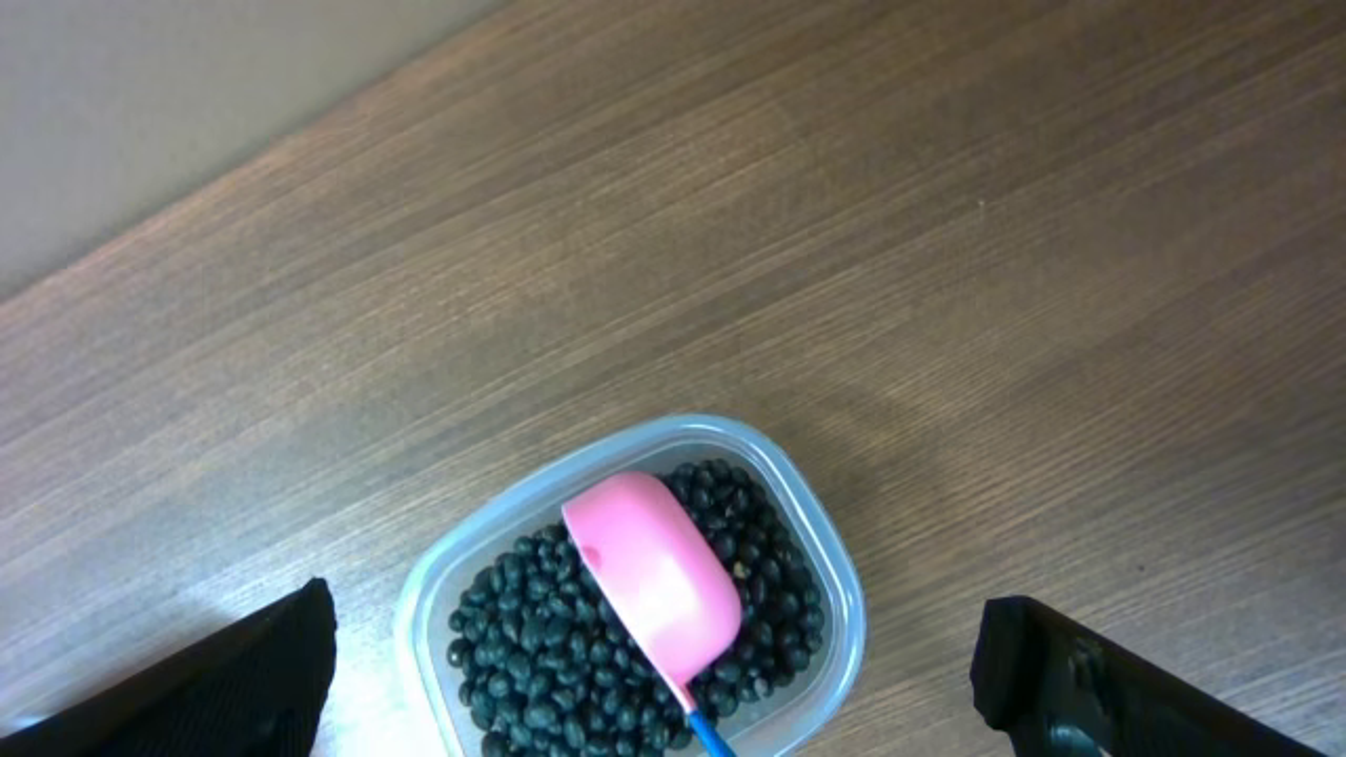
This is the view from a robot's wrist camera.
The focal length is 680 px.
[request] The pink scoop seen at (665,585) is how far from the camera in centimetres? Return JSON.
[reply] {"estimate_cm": 21.6}
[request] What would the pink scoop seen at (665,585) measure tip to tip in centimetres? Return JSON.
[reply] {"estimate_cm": 7.0}
